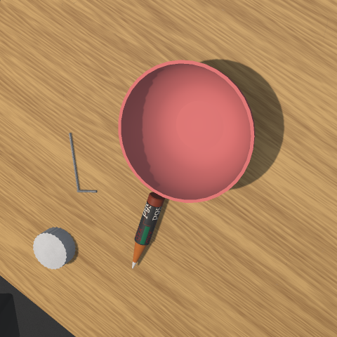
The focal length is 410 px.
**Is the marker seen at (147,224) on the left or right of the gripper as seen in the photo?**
Left

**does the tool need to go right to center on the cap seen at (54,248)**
Nope

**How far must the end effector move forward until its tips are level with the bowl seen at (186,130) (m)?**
~0.321 metres

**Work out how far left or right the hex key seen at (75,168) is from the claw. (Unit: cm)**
Left by 13.6 centimetres

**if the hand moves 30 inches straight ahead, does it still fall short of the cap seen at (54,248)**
Nope

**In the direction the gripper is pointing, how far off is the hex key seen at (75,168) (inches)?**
~14.4 inches

